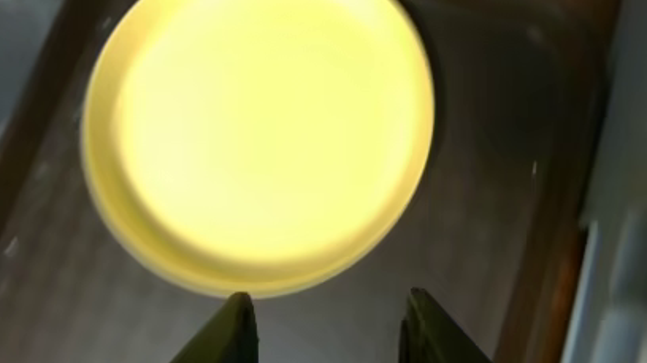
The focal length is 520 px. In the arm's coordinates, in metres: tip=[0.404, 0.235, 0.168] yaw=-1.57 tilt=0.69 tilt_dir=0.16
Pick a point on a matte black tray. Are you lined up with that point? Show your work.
Matte black tray: at (75, 324)
Going straight down, the gripper lands at: (364, 299)
Offset right in the image ≈ -0.156 m
Offset up in the image ≈ -0.015 m
Image right, in the arm's axes = (cos(yaw), sin(yaw)) = (cos(-1.57), sin(-1.57)) = (0.001, -1.000)
Image up, in the arm's axes = (-sin(yaw), cos(yaw)) = (1.000, 0.001)
Move = offset right × image right + offset up × image up = -0.156 × (0.001, -1.000) + (-0.015) × (1.000, 0.001) = (-0.015, 0.156) m
Goal = tip + move = (0.404, 0.235) + (-0.015, 0.156) = (0.389, 0.391) m
Distance to move = √((-0.015)² + 0.156²) = 0.157 m
Lined up (within 0.02 m)? 0.157 ≥ 0.02, so no
